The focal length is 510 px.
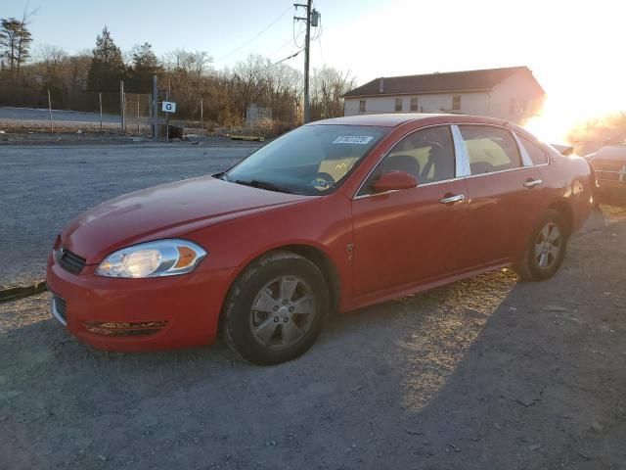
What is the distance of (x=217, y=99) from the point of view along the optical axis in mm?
47281

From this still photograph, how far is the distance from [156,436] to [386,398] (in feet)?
4.22

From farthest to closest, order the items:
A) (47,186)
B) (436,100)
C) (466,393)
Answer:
1. (436,100)
2. (47,186)
3. (466,393)

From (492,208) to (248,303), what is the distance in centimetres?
235

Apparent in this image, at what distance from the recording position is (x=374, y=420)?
2.76 metres

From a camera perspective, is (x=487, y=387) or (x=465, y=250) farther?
(x=465, y=250)

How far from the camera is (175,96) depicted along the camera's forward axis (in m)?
50.1

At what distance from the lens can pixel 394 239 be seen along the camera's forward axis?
12.2 feet

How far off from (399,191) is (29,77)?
57862 millimetres

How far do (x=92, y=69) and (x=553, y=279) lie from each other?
2762 inches

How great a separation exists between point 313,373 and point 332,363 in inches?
7.1

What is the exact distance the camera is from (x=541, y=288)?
4.89 m

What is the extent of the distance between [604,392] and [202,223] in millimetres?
2631

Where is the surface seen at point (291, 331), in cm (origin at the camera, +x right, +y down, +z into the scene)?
(-14, 63, 335)

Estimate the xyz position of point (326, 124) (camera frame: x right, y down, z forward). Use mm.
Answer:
(119, -988, 4594)

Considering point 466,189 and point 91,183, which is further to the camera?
point 91,183

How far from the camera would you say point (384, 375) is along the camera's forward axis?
322 cm

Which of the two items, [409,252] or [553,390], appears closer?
[553,390]

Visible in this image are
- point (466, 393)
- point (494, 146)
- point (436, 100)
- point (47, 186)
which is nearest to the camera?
point (466, 393)

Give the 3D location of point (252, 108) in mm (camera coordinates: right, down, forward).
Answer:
(-3974, -8367, 33781)

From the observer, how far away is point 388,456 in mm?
2473

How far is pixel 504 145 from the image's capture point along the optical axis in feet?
15.4

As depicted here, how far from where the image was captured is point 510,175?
454cm
